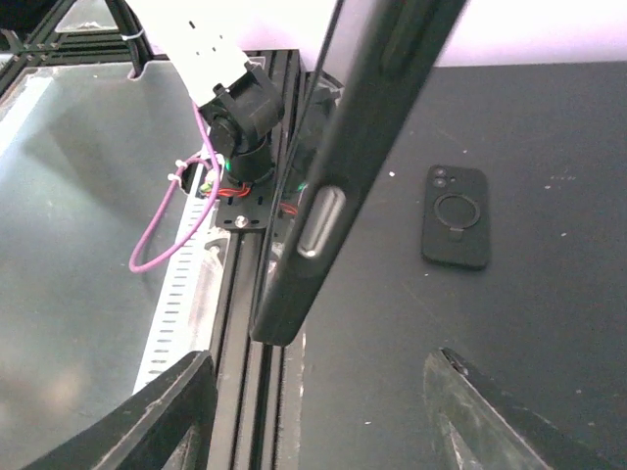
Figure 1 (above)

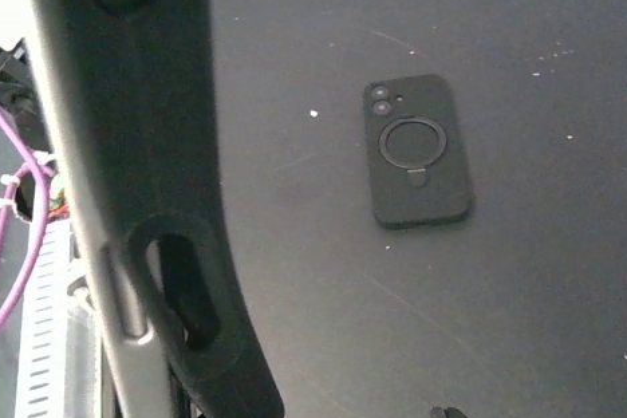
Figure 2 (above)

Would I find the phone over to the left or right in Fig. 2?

right

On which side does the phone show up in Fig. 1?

right

